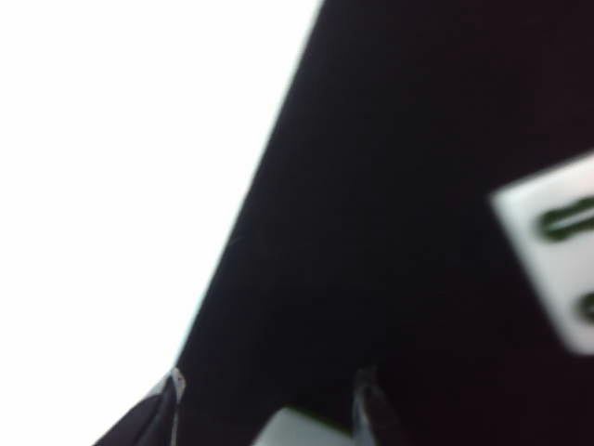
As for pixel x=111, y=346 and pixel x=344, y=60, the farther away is pixel x=111, y=346.
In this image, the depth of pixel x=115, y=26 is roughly 12.6 cm.
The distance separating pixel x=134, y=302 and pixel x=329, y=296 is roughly 6.7 cm.
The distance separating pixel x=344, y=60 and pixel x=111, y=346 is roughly 11.7 cm.
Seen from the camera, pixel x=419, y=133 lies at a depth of 9.8 cm.
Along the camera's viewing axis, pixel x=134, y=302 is 13.6 cm out.
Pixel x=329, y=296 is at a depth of 11.0 cm.
